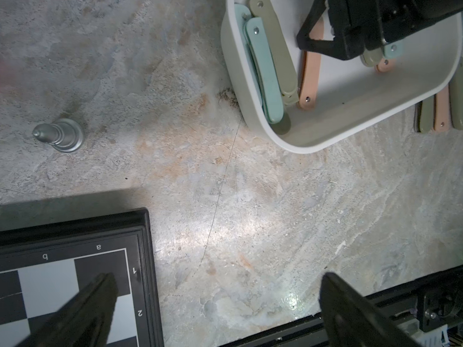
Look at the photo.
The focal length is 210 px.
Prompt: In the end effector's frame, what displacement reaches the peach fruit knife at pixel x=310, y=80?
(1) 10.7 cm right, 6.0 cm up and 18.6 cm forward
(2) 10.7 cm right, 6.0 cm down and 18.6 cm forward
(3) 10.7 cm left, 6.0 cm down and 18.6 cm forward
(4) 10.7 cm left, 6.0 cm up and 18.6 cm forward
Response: 1

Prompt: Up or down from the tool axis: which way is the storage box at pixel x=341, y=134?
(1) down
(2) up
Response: 2

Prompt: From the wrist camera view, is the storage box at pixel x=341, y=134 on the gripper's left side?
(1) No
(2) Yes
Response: 1

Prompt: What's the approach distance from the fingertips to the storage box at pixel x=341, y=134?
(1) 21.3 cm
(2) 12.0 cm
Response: 2

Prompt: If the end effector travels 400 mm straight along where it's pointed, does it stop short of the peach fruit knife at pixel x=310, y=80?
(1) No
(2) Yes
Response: 1

